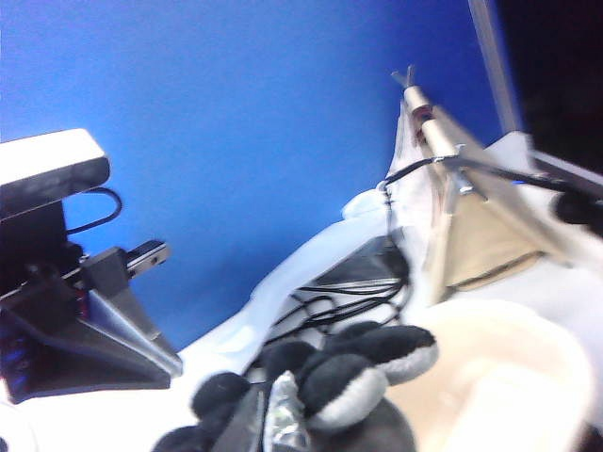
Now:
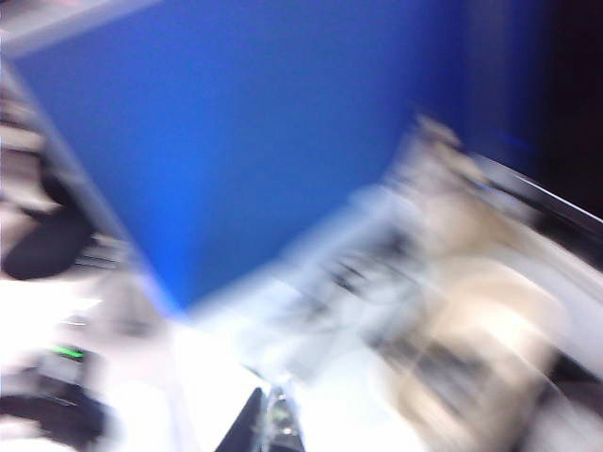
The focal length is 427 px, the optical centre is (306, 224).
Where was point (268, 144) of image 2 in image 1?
[210, 155]
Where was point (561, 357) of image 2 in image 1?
out of view
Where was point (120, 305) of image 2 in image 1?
hidden
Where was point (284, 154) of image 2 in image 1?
[236, 166]
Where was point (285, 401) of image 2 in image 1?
on the gripper
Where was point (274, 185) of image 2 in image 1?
[233, 206]
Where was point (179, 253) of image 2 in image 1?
hidden
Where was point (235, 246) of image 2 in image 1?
[197, 286]
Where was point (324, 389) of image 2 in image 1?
out of view
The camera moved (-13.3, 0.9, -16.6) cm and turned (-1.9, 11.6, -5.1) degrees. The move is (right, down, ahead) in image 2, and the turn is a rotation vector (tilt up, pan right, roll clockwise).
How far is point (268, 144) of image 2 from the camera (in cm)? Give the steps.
Match in image 1: (210, 155)
Lens distortion: small
With the camera's turn undone = (210, 155) rotated by (1.9, -11.6, 5.1) degrees = (121, 122)
Disparity in x = 121 - 268 = -147 px
Pixels from centre = 121 - 306 = -185 px
Depth = (focal length * move right - pixels from centre * move ahead) / disparity = (427 * (-13.3) - (-185) * (-16.6)) / (-147) = (-5679.1 - 3071) / (-147) = -8750.1 / (-147) = 59.5 cm
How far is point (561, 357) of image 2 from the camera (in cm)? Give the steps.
Match in image 1: out of view, so can't triangulate
Depth ~ 42.7 cm
